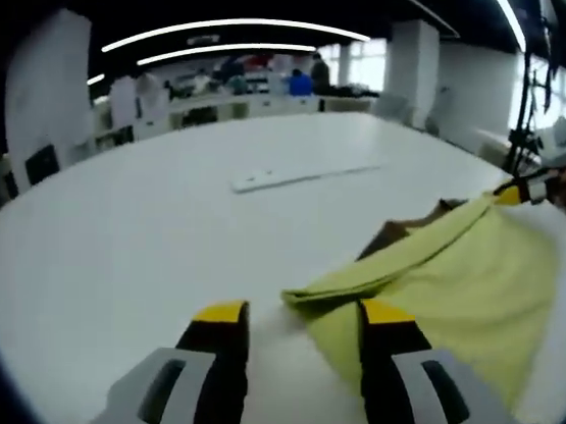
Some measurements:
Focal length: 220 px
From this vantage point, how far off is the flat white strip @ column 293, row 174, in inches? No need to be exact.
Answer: 13
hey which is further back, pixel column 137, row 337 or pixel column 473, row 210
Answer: pixel column 473, row 210
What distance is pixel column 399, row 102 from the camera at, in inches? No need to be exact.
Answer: 81
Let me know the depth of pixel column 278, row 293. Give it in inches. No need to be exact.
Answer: 6
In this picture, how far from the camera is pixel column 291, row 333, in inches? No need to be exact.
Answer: 5
